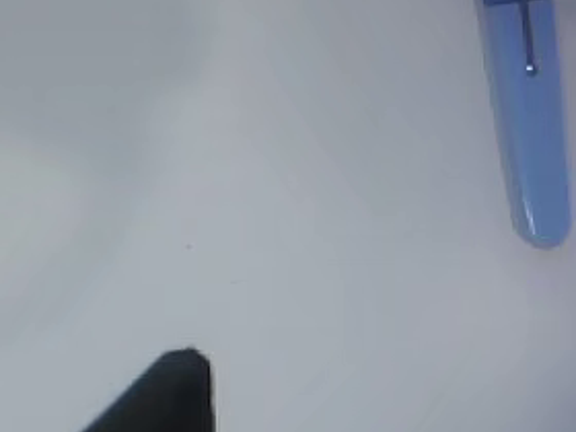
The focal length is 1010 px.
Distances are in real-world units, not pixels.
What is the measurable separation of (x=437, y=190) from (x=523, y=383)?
0.06 m

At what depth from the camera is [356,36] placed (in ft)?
0.87

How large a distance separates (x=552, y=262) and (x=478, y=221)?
2.5 centimetres

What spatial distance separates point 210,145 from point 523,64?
85 millimetres

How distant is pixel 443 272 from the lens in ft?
0.91

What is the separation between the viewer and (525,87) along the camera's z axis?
0.862ft

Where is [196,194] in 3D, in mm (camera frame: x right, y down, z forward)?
(-24, -6, 268)

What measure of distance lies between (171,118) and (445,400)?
108 mm

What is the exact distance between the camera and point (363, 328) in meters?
0.28

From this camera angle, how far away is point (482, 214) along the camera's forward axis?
27.5cm

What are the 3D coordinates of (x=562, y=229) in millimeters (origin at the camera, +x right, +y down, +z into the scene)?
(75, 4, 271)

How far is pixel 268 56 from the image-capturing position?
26.3cm

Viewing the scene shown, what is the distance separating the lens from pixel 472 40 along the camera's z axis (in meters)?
0.27

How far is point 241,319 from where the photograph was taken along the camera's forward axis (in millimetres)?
274

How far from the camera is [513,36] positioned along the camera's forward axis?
26.0 centimetres

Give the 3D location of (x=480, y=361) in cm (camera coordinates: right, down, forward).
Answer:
(5.4, 4.1, 28.2)

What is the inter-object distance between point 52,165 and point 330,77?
0.07m

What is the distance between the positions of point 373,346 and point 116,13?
0.11 m
